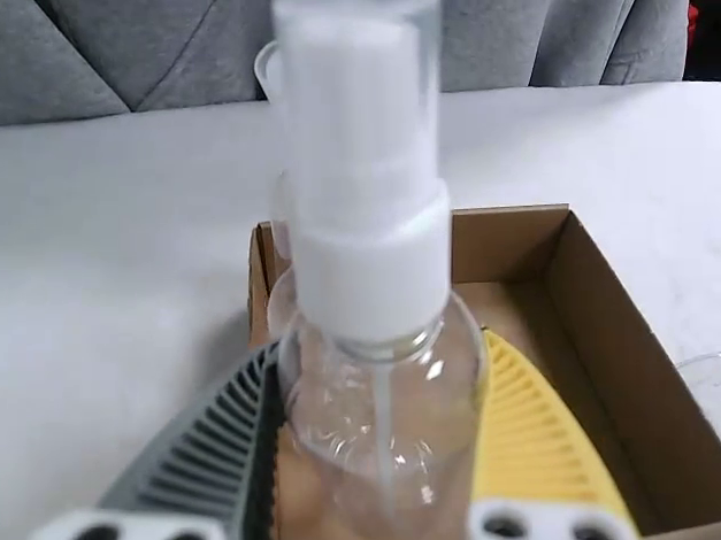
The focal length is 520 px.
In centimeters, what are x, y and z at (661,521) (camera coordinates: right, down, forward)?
(12.0, 10.0, 20.6)

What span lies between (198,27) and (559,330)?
301 millimetres

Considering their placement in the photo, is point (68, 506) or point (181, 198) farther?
point (181, 198)

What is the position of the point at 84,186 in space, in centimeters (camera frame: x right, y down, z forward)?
(-18.6, -5.6, 35.0)

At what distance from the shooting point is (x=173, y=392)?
0.798 feet

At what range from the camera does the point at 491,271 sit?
0.960ft

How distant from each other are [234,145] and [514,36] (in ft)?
0.78

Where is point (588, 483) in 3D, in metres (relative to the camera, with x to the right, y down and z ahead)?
(0.036, 0.034, 0.082)

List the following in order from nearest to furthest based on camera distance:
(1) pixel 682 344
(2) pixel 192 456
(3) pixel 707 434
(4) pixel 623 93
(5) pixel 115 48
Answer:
(2) pixel 192 456
(3) pixel 707 434
(1) pixel 682 344
(5) pixel 115 48
(4) pixel 623 93

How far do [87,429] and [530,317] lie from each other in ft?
0.73

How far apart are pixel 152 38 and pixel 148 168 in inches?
3.43

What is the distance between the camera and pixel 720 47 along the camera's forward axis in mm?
1471

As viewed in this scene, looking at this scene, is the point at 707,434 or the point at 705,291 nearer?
the point at 707,434

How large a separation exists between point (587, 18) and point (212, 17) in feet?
0.94

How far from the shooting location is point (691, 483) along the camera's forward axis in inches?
7.44

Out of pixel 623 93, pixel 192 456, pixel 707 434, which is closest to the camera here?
pixel 192 456

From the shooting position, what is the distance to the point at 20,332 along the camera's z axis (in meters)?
0.26

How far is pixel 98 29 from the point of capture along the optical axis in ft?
1.11

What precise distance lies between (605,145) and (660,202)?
0.08 meters

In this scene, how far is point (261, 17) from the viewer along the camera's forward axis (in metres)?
0.36

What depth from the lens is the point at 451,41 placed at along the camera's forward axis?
400mm

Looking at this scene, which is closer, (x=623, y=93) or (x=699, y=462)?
(x=699, y=462)

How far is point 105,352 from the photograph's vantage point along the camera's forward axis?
0.26m
